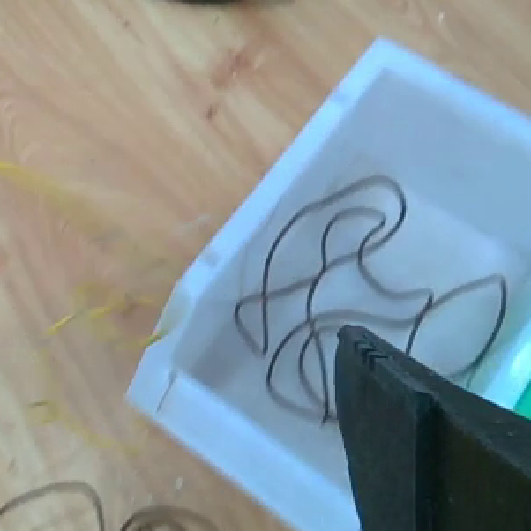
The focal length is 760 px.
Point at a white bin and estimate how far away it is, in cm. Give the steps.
Pixel: (523, 201)
Endpoints: (237, 484), (522, 115)
Span in pixels = sqrt((522 - 237)**2 + (484 - 115)**2) = 466 px
True span ~ 18.6 cm
Distance from the camera = focal length * true span / span in pixels = 760 * 18.6 / 466 = 30.3 cm
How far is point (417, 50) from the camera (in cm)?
41.0
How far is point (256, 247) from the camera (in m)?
0.311
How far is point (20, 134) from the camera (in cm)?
40.6
